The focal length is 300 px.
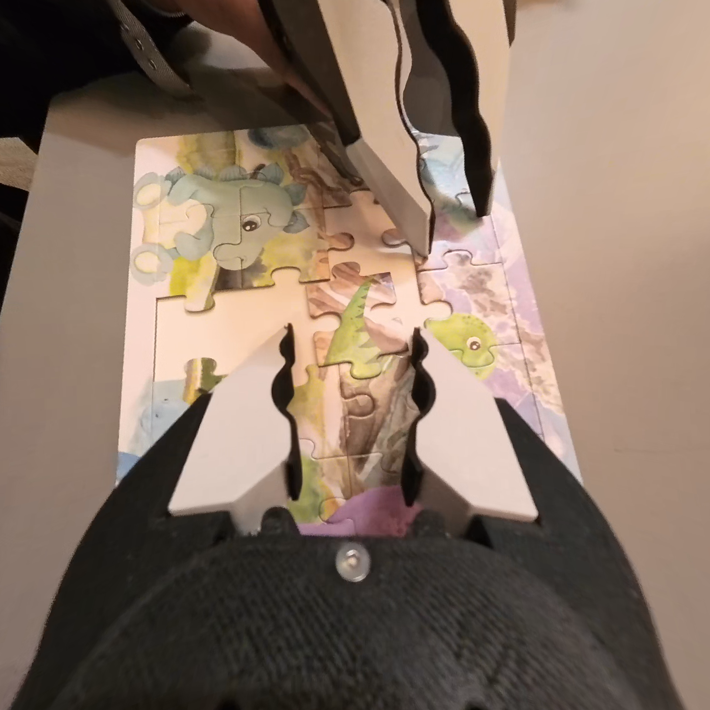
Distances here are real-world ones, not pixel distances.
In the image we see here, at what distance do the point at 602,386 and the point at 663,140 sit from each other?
16.1 cm

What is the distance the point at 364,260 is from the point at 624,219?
0.489 feet

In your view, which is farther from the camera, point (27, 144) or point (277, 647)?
point (27, 144)

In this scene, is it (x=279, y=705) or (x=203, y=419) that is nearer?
(x=279, y=705)

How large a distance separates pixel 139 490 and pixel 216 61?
262 millimetres

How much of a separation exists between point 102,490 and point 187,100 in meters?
0.23

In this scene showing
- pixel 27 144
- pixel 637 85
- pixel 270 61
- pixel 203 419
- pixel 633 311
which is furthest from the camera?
pixel 27 144

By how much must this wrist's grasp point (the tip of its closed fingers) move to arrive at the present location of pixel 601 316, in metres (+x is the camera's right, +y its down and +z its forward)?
(0.129, -0.006, 0.004)

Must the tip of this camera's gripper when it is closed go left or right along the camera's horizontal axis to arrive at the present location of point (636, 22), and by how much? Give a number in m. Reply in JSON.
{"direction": "right", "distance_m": 0.189}

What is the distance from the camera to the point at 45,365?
15.3 centimetres

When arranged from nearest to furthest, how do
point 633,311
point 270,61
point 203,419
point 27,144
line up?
point 203,419 < point 270,61 < point 633,311 < point 27,144

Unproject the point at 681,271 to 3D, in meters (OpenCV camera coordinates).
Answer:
(0.177, -0.045, 0.161)

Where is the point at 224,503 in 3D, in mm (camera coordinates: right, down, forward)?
(-27, 31, 62)

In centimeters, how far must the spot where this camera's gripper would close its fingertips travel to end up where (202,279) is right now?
8.8

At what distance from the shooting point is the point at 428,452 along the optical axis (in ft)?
0.24

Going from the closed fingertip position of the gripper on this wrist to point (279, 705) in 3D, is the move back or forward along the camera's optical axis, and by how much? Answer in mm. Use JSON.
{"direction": "back", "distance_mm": 116}

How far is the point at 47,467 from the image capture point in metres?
0.14

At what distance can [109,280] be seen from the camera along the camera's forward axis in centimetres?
16.3

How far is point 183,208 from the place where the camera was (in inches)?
6.80

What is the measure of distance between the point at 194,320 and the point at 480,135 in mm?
167

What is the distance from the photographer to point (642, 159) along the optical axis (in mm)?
177

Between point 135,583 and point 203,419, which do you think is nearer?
point 135,583

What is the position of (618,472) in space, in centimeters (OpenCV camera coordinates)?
(12.3, 5.5, 13.9)

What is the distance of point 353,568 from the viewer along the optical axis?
0.05m

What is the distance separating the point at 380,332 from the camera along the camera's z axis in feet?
0.51

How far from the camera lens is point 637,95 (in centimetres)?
18.7

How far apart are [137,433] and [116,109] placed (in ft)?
0.67
